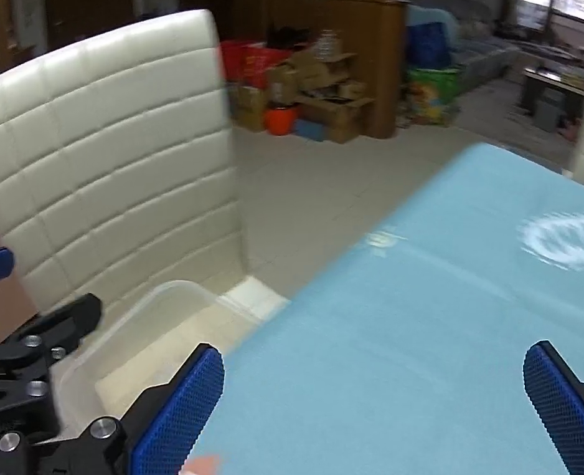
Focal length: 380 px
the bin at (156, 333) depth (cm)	54.8
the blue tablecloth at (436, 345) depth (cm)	26.3
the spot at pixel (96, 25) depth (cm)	303.0
